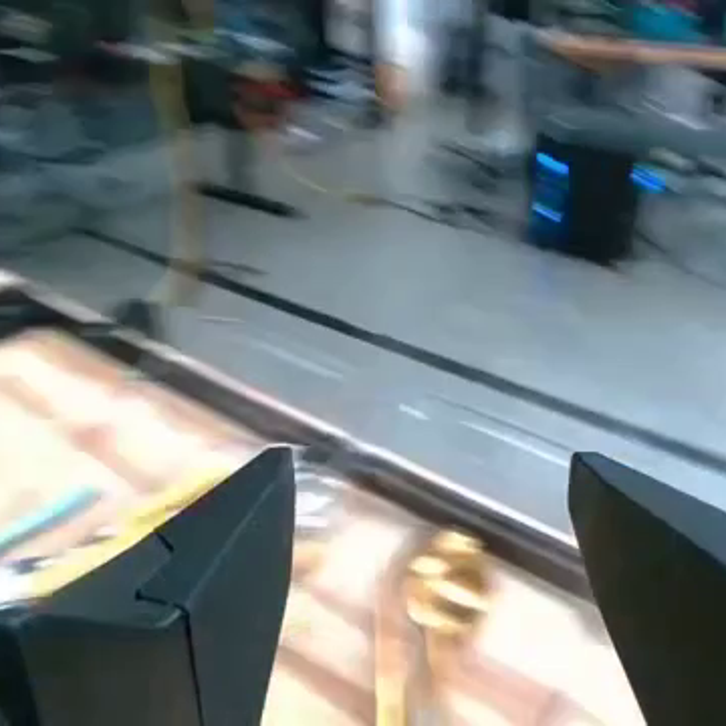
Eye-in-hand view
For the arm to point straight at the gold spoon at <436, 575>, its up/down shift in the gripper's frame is 8.1 in down.
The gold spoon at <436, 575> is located 12.1 in from the end effector's fingertips.
